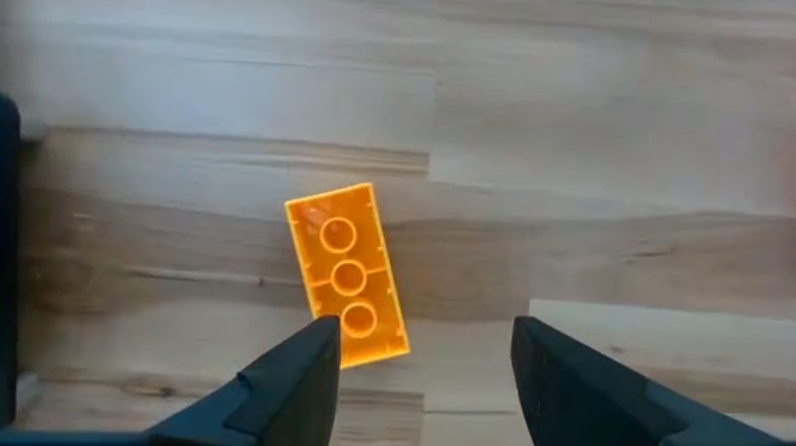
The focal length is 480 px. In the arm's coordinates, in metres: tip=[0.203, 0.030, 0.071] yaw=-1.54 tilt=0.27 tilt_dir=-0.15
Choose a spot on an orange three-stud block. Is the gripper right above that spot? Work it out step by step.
Orange three-stud block: pixel (347, 275)
Where the gripper would land: (405, 285)
Error right in the image ~ -0.023 m
Error up in the image ~ 0.008 m
Image right, in the arm's axes = (cos(yaw), sin(yaw)) = (cos(-1.54), sin(-1.54)) = (0.031, -1.000)
Image up, in the arm's axes = (-sin(yaw), cos(yaw)) = (1.000, 0.031)
Move = error right * image right + error up * image up = -0.023 * (0.031, -1.000) + 0.008 * (1.000, 0.031) = (0.007, 0.023) m
New position = tip + move = (0.203, 0.030) + (0.007, 0.023) = (0.210, 0.053) m
Length of the move = sqrt(0.007**2 + 0.023**2) = 0.024 m
Lined up (within 0.02 m)? 0.024 >= 0.02, so no
